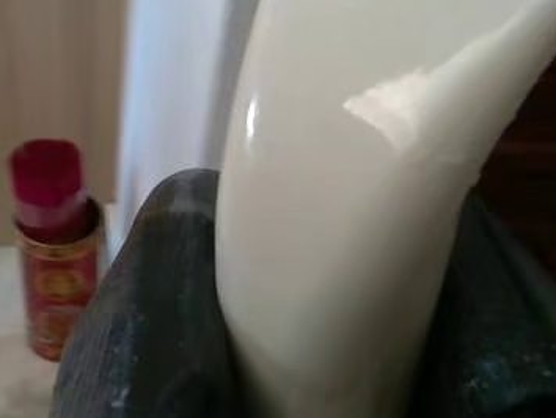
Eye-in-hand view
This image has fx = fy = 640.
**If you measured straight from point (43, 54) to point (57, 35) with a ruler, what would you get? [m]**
Estimated: 0.033 meters.

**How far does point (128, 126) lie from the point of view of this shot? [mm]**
I'd estimate 814 millimeters.

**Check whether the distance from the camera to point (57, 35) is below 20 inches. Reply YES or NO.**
NO

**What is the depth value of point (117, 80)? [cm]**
Looks like 85.6 centimeters.

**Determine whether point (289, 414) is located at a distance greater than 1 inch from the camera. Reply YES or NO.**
YES

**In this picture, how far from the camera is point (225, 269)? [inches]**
Roughly 2.5 inches from the viewpoint.

